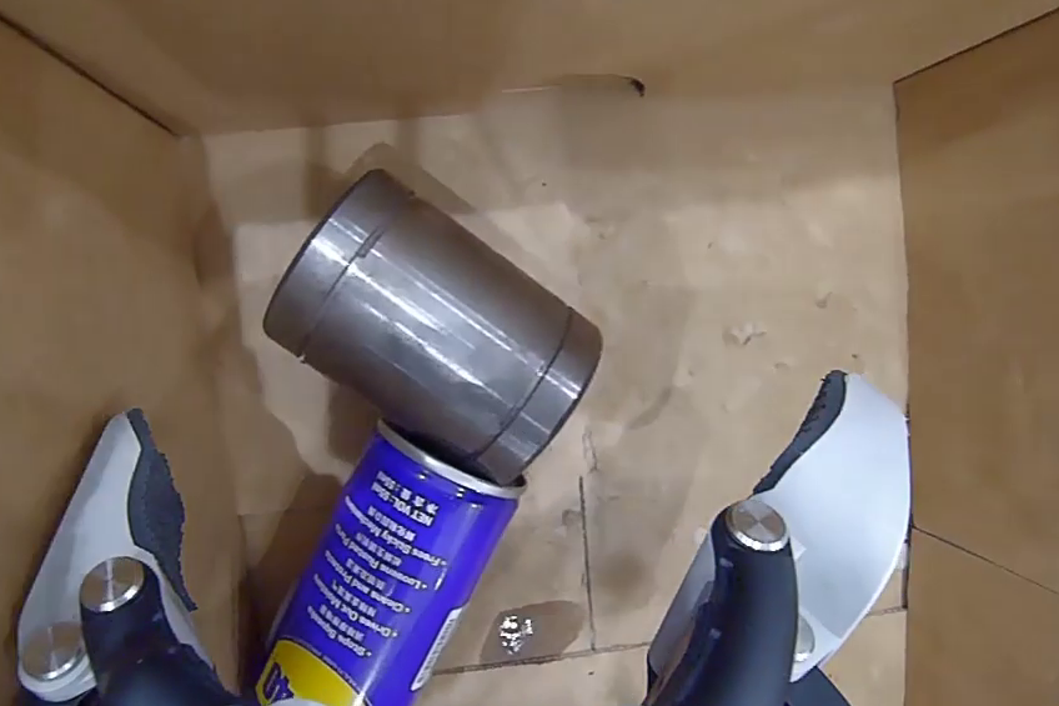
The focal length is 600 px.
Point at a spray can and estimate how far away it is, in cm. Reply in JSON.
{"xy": [369, 619], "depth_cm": 14.6}
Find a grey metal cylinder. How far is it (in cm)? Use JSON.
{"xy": [391, 298], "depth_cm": 13.0}
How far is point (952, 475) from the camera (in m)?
0.170
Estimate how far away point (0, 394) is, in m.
0.095
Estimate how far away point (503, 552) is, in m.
0.193
